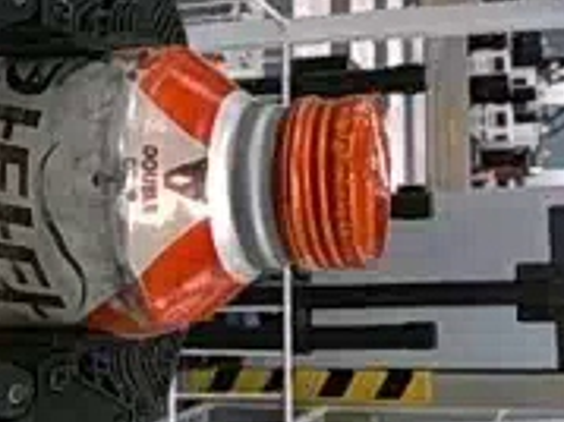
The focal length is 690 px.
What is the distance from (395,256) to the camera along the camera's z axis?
206.1 cm

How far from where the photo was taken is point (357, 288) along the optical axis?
4.413 feet

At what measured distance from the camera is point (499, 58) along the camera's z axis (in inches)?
306.15

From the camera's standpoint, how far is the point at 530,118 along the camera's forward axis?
6610 mm

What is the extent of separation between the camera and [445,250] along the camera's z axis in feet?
6.542

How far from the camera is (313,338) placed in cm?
162.3

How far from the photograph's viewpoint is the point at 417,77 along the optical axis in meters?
1.568

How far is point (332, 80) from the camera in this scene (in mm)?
1649

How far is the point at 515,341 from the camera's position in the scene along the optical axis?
6.189 feet
